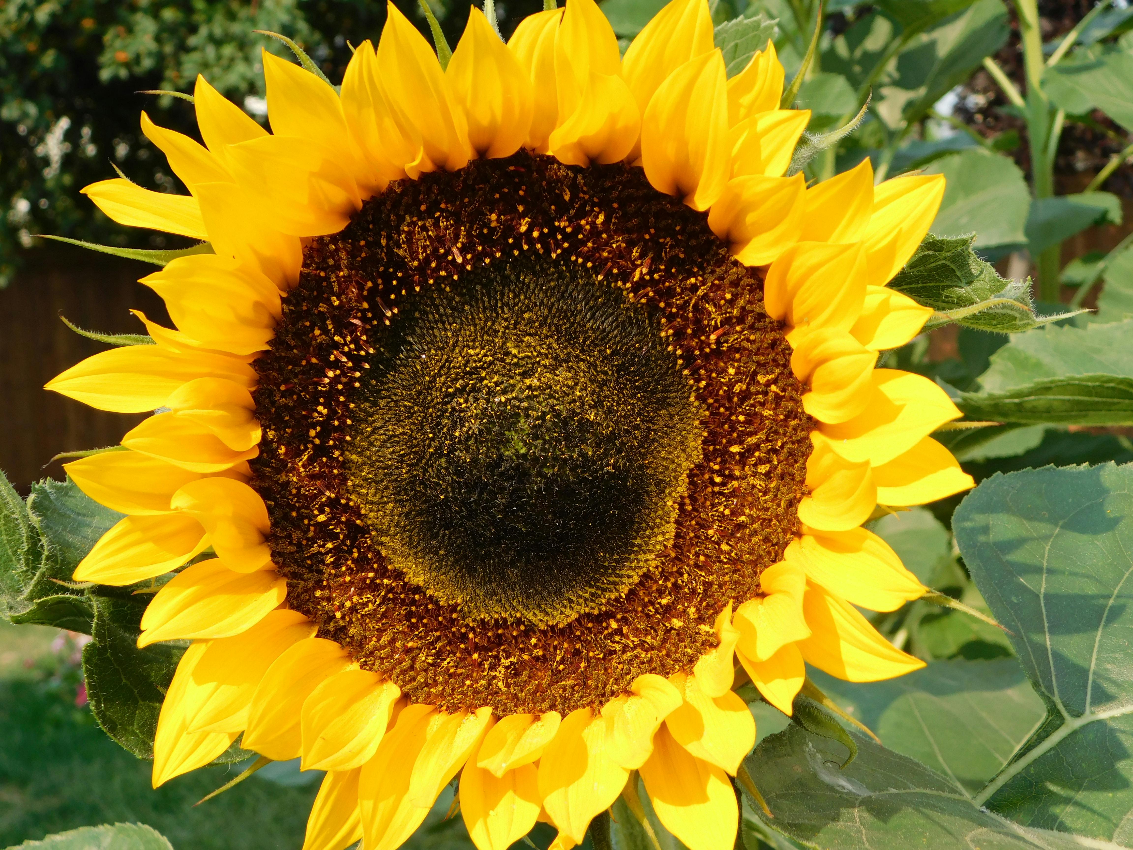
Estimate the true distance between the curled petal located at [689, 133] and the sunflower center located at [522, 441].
Roughly 93 millimetres
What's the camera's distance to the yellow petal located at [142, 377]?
Roughly 378 millimetres
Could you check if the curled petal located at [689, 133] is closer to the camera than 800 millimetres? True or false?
True
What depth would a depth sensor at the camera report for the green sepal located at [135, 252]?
Roughly 361 millimetres
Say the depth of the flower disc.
Roughly 387 millimetres
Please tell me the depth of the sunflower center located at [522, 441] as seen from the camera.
Roughly 387 millimetres
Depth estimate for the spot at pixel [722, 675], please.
Roughly 364 millimetres
